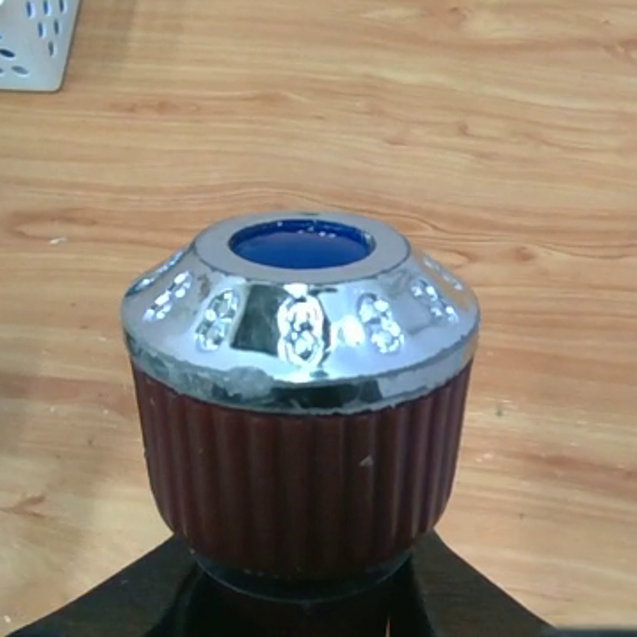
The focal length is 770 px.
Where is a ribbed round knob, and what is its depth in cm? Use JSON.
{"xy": [299, 324], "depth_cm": 7.2}
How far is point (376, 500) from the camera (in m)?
0.08
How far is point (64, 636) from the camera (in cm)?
7.5
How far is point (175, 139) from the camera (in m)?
0.44
